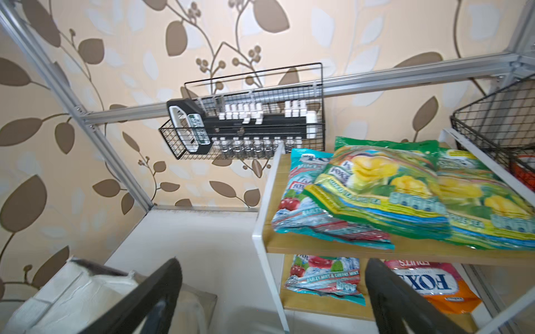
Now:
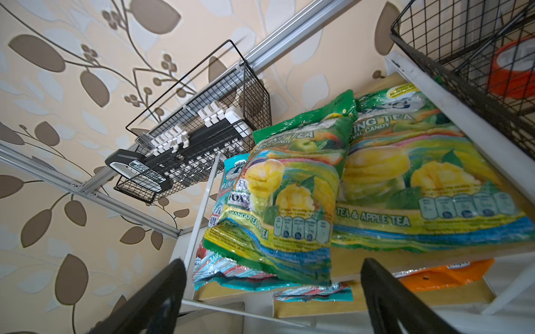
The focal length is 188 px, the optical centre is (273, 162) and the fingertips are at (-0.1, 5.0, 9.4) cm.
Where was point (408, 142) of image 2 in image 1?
[478, 181]
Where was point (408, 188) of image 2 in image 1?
[483, 206]
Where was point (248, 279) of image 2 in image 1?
[339, 237]
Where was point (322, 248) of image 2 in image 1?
[443, 216]
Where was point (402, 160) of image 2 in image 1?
[477, 189]
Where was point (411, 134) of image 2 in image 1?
[479, 177]
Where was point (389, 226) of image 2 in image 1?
[467, 225]
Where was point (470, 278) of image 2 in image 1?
[464, 310]
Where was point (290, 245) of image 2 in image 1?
[408, 210]
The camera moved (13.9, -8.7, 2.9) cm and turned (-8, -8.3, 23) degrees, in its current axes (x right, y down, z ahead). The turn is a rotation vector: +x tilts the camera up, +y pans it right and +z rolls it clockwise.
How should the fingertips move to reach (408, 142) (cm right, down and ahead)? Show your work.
In image 1: (478, 181)
Lens distortion: small
Corrected for the turn = (478, 181) rotated by (8, 8.3, -23) degrees = (539, 49)
Parallax in x = 539 - 408 = 131 px
Pixels from centre = 539 - 273 = 266 px
Depth = (focal length · move right - pixels from centre · move ahead) / parallax = (188 · 13.9 - 266 · 2.9) / 131 = (2613.2 - 771.4) / 131 = 1841.8 / 131 = 14.1 cm
Right of the camera = (x - centre x) · depth / focal length = (408 - 273) · 14.1 / 188 = 10.1 cm
Down from the camera = (y - centre y) · depth / focal length = (142 - 162) · 14.1 / 188 = -1.5 cm
Offset = (right, down, depth) - fingertips = (10.1, -1.5, 14.1) - (-0.1, 5.0, 9.4) = (10.2, -6.5, 4.7) cm
Between the fingers? no
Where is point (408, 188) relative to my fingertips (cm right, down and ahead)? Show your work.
In image 1: (483, 206)
Lens distortion: small
Corrected for the turn = (483, 206) rotated by (8, 8.3, -23) degrees = (554, 76)
Parallax in x = 554 - 408 = 146 px
Pixels from centre = 554 - 273 = 281 px
Depth = (focal length · move right - pixels from centre · move ahead) / parallax = (188 · 13.9 - 281 · 2.9) / 146 = (2613.2 - 814.9) / 146 = 1798.3 / 146 = 12.3 cm
Right of the camera = (x - centre x) · depth / focal length = (408 - 273) · 12.3 / 188 = 8.8 cm
Down from the camera = (y - centre y) · depth / focal length = (188 - 162) · 12.3 / 188 = 1.7 cm
Offset = (right, down, depth) - fingertips = (8.8, 1.7, 12.3) - (-0.1, 5.0, 9.4) = (8.9, -3.3, 2.9) cm
Between the fingers? no
